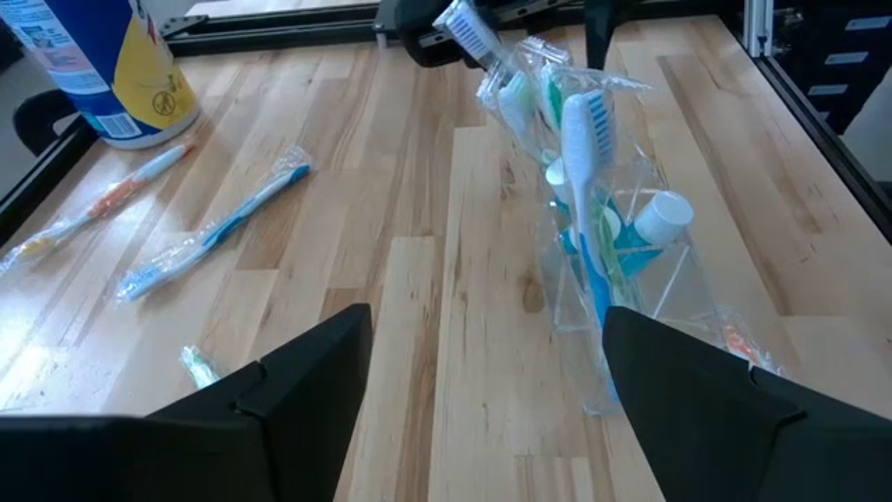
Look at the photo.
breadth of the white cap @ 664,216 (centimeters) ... 2.9
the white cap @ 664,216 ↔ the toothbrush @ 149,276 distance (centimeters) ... 36.9
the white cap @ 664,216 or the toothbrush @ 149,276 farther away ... toothbrush
